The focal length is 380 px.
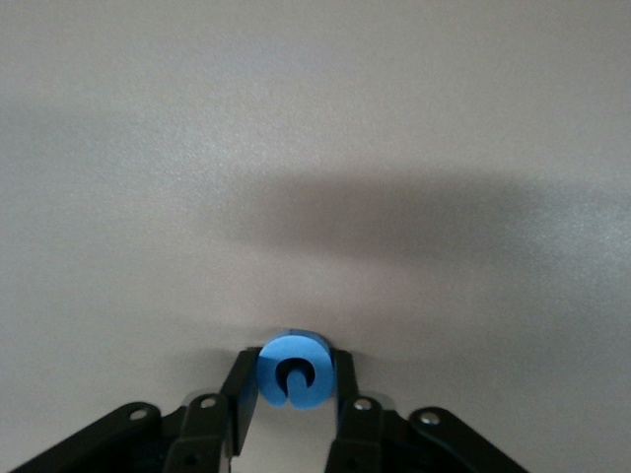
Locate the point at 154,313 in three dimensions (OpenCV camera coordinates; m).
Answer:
(-0.069, 0.031, 0.160)

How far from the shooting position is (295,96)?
145mm

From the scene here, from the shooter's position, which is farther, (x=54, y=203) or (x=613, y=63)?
(x=54, y=203)

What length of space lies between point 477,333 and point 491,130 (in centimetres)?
7.9

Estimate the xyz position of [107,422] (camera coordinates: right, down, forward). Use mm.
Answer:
(-58, 50, 105)

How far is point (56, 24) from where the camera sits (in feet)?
0.483

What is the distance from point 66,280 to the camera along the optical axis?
0.160 m

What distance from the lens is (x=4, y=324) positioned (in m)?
0.165

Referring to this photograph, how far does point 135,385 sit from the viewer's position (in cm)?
16.4

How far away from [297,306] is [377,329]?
0.034 meters

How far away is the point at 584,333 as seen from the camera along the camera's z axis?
5.87 inches

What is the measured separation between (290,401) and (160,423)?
0.053 m

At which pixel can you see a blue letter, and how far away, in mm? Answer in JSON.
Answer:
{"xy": [293, 371], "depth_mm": 151}

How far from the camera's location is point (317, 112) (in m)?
0.145

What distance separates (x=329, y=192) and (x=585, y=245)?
0.100 metres

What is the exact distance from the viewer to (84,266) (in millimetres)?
159

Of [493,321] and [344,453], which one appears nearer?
[344,453]
